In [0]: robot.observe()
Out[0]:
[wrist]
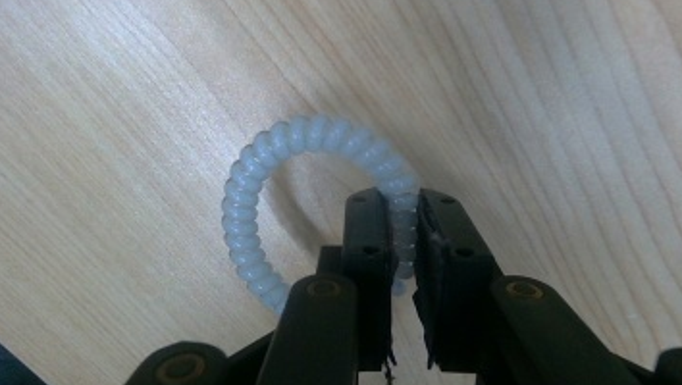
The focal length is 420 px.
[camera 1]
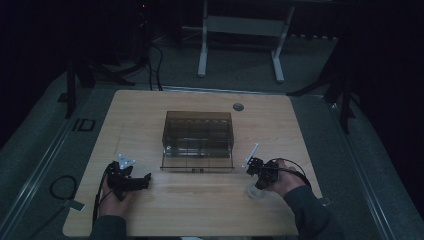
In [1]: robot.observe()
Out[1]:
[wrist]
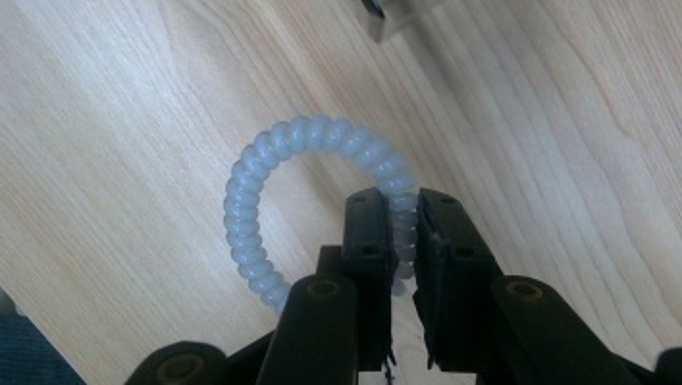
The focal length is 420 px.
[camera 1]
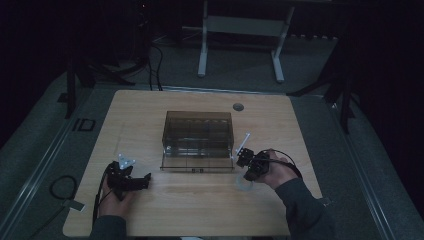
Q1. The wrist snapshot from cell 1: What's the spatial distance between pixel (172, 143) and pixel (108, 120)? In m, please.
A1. 0.026 meters

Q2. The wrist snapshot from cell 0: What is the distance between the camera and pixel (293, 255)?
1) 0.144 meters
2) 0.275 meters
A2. 1) 0.144 meters

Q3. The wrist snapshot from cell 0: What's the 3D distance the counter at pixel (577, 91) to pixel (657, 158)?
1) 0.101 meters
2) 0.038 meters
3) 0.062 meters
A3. 2) 0.038 meters

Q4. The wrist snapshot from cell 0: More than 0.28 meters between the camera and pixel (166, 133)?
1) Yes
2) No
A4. 2) No

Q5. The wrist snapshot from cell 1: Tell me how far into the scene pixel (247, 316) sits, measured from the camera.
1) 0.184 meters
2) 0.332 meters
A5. 1) 0.184 meters

